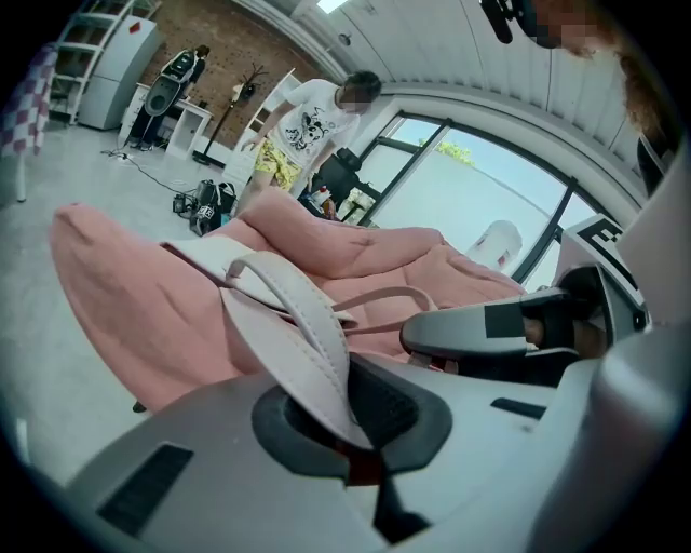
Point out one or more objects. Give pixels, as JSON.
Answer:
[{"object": "white T-shirt", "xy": [309, 130]}]

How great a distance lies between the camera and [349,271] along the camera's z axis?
59.6cm

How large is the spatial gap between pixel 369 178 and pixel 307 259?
253.3 cm

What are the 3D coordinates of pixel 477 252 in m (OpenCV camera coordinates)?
(0.973, -0.139, 1.020)

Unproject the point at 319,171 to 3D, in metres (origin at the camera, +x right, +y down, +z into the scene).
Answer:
(-0.332, -1.203, 1.776)

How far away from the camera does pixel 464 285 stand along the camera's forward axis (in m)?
0.357

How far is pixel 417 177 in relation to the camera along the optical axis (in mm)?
2053

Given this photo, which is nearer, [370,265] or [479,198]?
[370,265]

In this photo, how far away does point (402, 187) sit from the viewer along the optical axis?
85.99 inches

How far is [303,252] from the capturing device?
1.803ft

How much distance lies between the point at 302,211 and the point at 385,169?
243.8 cm

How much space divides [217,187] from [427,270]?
1.569 meters

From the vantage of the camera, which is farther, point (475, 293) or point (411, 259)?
point (411, 259)

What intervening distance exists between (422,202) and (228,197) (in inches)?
86.93

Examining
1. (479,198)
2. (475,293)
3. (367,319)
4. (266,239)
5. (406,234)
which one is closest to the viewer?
(475,293)

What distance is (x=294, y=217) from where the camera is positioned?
0.522 meters

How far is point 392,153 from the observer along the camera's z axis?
230.7 centimetres

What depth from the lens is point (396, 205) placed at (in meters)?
2.208
